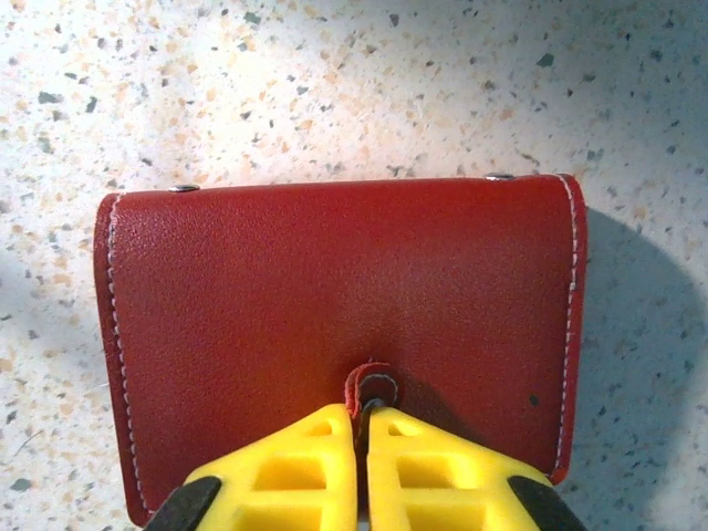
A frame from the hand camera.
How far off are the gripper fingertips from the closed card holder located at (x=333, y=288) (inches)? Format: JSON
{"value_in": 1.2}

